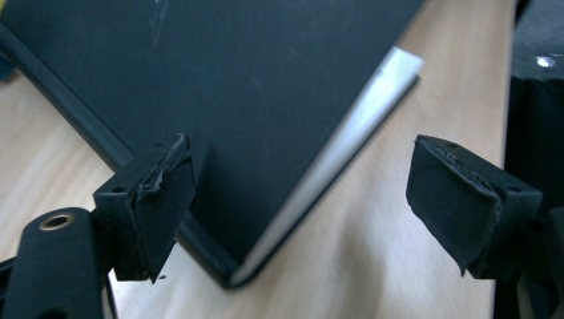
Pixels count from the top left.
Can you tell if the point at (440,233) is closer to the camera than the point at (468,124)?
Answer: yep
Estimate the distance from the camera to the point at (59,79).
Answer: The image puts the point at (59,79) at a depth of 16.8 centimetres.
From where this photo was taken, how far away is the point at (250,303)?
Answer: The estimated depth of the point at (250,303) from the camera is 12.3 centimetres.
I need the depth offset of the point at (307,255) relative to the point at (452,201), please.
Answer: The difference in camera distance, the point at (307,255) minus the point at (452,201), is 5.7 centimetres.
Let me know the depth of the point at (250,140).
Answer: The distance between the lens and the point at (250,140) is 12.3 centimetres.
How much distance lies between the point at (250,140) and the point at (452,201), point to point?
Answer: The point at (250,140) and the point at (452,201) sit about 7.8 centimetres from each other.
